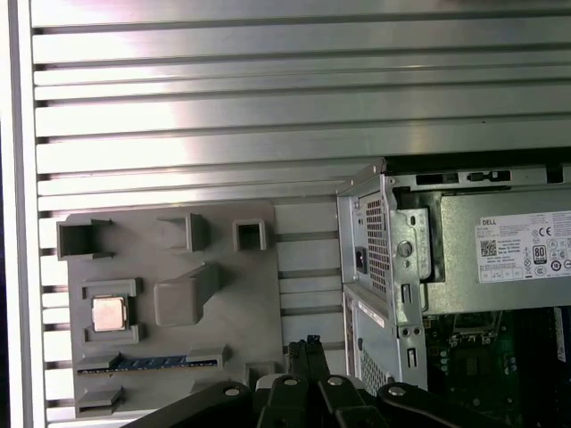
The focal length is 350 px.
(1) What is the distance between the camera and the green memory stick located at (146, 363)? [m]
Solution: Depth: 0.353 m.
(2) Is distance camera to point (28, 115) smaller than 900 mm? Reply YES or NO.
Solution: YES
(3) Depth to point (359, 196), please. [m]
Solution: About 0.339 m from the camera.
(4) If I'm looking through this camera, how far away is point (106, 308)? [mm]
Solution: It's roughly 352 mm from the lens.
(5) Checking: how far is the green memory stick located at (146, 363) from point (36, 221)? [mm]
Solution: It comes to 192 mm.
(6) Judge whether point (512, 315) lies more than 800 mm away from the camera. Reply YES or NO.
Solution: NO
